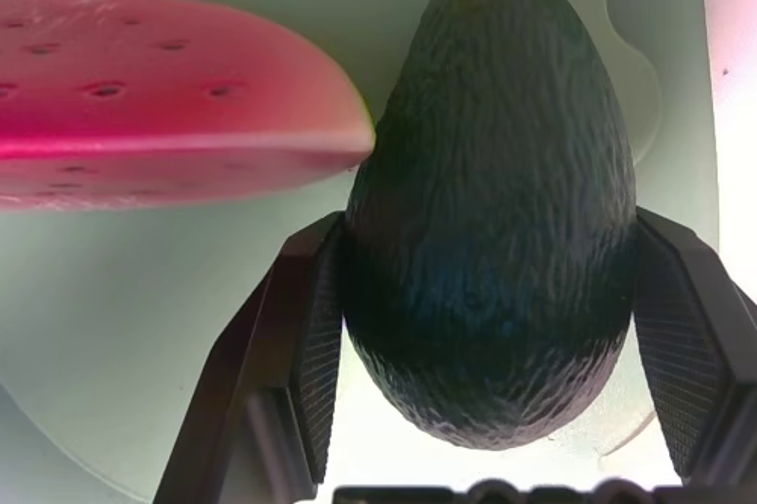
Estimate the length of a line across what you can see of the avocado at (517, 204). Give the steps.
Real size ~ 5.6 cm
Edges: (350, 195), (635, 212)
Apparent size = sqrt((635 - 350)**2 + (212 - 195)**2) = 286 px
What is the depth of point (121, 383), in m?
0.162
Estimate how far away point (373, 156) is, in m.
0.117
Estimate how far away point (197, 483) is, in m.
0.073
